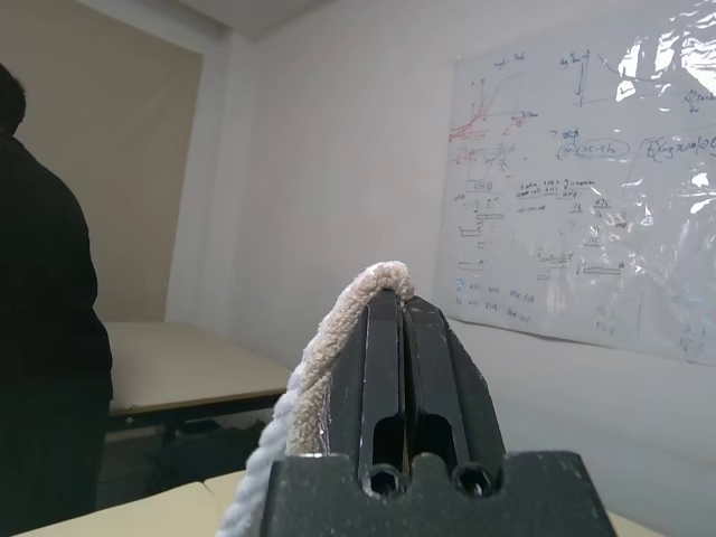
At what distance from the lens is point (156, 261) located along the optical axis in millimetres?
2613

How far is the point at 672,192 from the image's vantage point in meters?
1.179

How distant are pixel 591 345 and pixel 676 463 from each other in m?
0.346

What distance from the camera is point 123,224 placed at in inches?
97.68

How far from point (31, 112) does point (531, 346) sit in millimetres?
2536

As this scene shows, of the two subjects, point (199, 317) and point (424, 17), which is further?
point (199, 317)

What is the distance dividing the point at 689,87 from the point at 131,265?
8.554ft

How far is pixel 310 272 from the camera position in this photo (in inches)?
87.12

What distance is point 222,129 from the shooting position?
9.393 feet

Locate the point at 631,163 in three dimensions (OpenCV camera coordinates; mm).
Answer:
(795, -305, 1253)

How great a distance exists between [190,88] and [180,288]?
4.069 feet

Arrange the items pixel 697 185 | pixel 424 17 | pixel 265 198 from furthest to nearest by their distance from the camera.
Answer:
pixel 265 198 → pixel 424 17 → pixel 697 185

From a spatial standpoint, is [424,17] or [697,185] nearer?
[697,185]

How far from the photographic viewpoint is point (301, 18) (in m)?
2.479

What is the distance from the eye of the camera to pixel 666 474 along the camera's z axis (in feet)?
3.724

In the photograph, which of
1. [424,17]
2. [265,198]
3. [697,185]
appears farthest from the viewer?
[265,198]

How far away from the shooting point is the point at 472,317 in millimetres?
1557

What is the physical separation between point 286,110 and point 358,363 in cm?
259.8

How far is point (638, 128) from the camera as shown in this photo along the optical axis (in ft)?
4.094

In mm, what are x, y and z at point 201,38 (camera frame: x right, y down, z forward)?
(-962, -1463, 2749)

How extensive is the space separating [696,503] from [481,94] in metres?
1.387

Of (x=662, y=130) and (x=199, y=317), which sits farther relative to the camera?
(x=199, y=317)

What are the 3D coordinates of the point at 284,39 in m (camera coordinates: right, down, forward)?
(-0.410, -1.360, 2.576)
